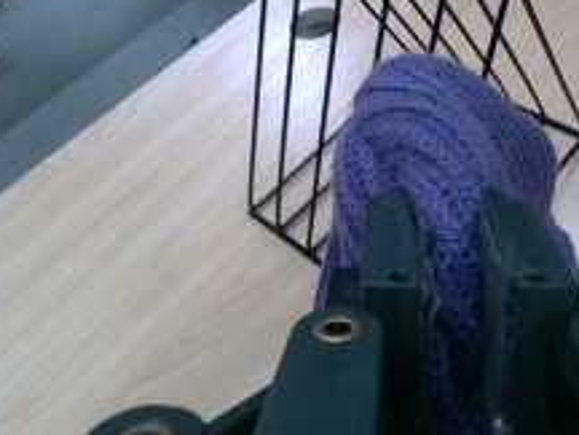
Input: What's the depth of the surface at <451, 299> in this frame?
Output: approx. 9.0 cm
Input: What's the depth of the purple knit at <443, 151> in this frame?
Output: approx. 10.8 cm
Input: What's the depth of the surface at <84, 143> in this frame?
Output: approx. 52.6 cm
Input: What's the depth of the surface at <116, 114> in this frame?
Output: approx. 54.0 cm
